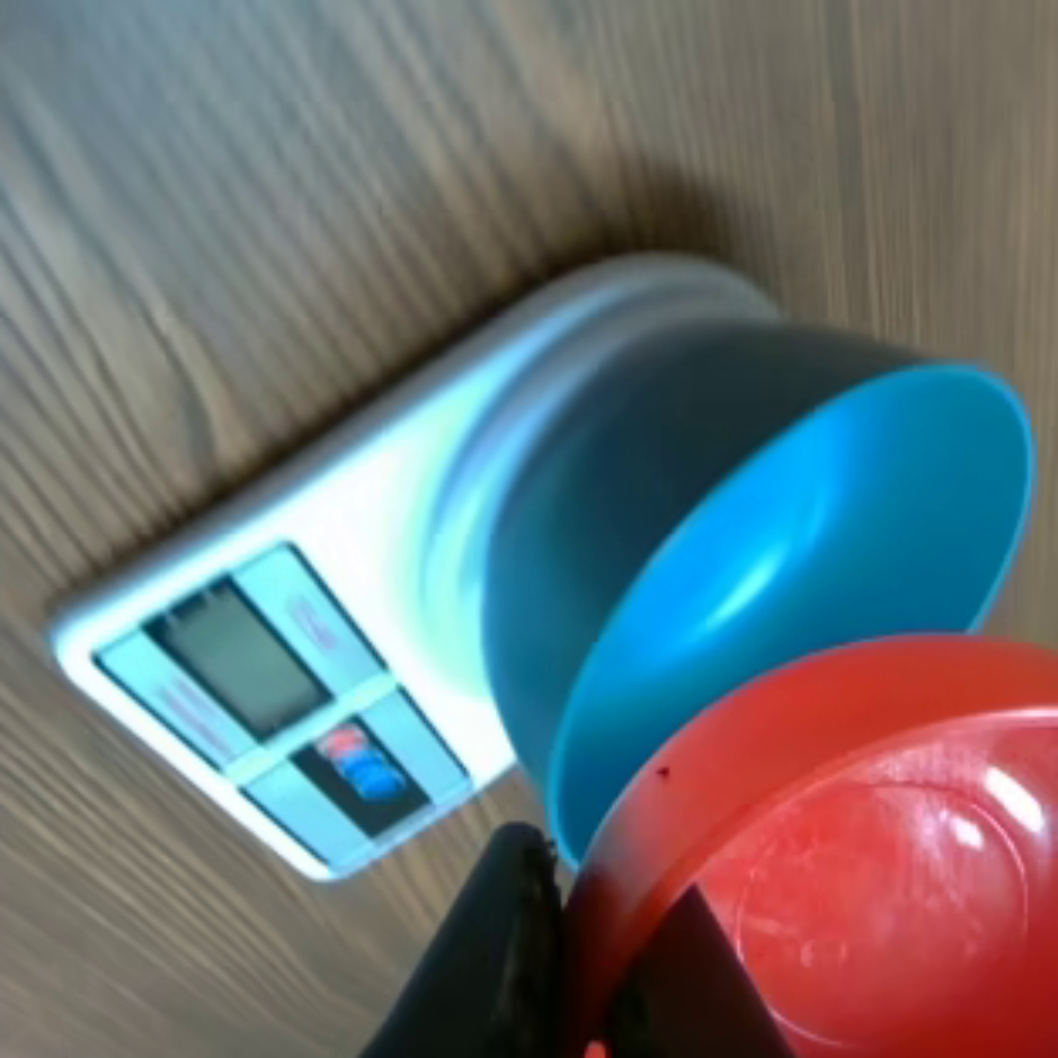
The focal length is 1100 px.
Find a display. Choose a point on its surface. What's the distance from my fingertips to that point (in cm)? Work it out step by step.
Where the fingertips would meet: pixel (591, 885), depth ~ 9.5 cm
Display: pixel (211, 630), depth ~ 27.5 cm
Ahead = object depth - fingertip depth = 27.5 - 9.5 = 18.0 cm
Right of the fingertips ~ -9.7 cm
Down from the fingertips ~ 0.0 cm
Straight-line distance = sqrt(ahead**2 + right**2 + down**2) = sqrt(18.0**2 + (-9.7)**2 + 0.0**2) = 20.4 cm
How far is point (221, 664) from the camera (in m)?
0.283
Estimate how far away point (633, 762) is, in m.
0.340
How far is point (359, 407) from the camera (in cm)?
29.0
